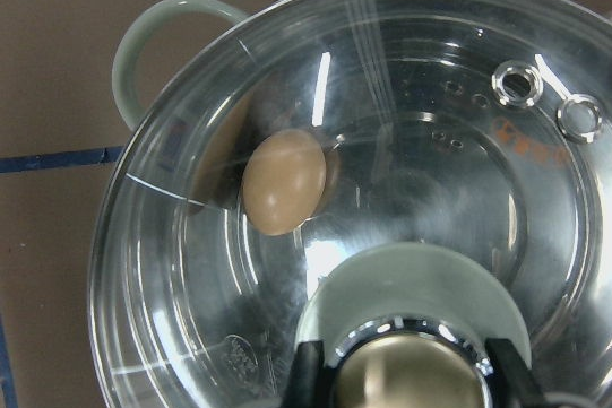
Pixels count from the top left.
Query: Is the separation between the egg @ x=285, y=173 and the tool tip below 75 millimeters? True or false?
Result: false
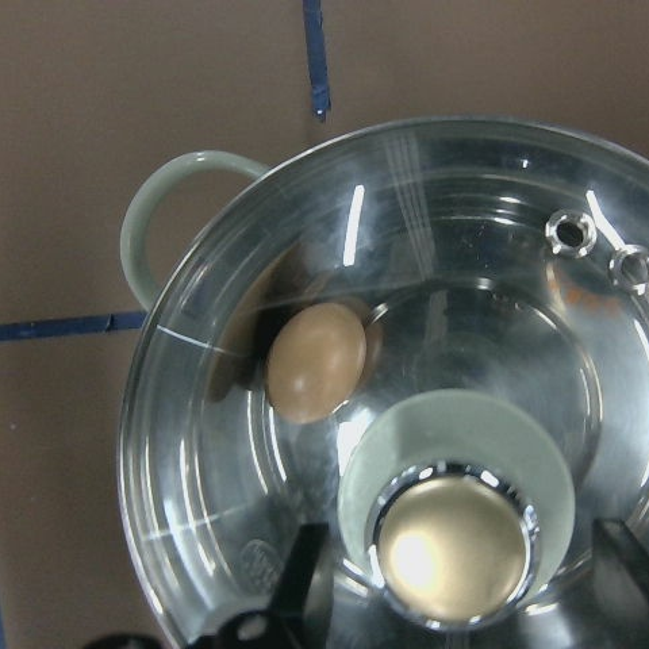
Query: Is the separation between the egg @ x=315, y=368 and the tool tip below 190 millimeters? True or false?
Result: true
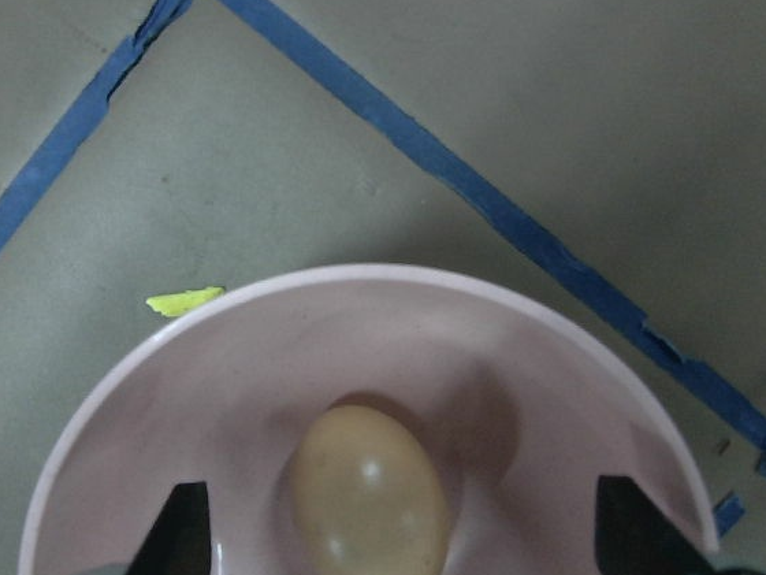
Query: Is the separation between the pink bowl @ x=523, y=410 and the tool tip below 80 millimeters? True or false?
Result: true
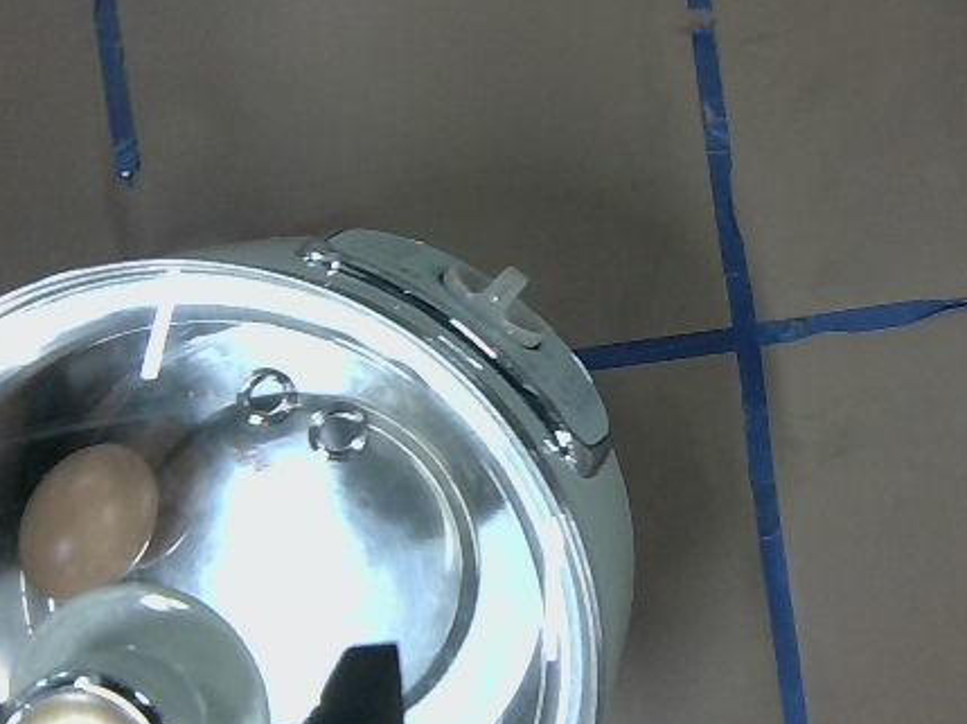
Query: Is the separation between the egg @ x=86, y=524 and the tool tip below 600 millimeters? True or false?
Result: true
